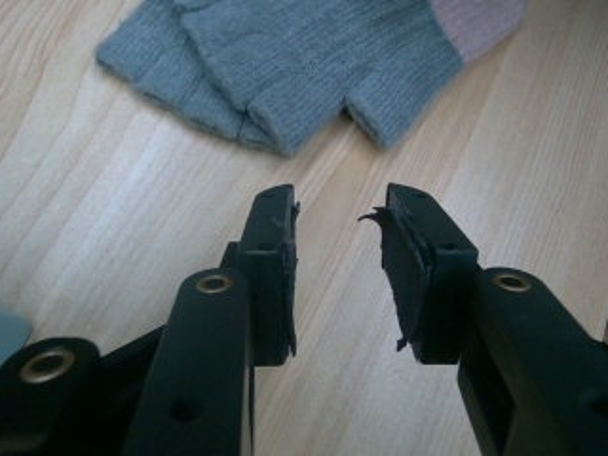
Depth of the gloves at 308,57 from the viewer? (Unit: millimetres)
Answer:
168mm
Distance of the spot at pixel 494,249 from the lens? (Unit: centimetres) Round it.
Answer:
17cm
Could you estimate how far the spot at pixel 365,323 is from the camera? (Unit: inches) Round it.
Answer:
6in
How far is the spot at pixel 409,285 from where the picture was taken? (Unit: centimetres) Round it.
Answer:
9cm
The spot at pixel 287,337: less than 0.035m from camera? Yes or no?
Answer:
No
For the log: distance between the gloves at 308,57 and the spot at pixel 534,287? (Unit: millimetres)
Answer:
131mm
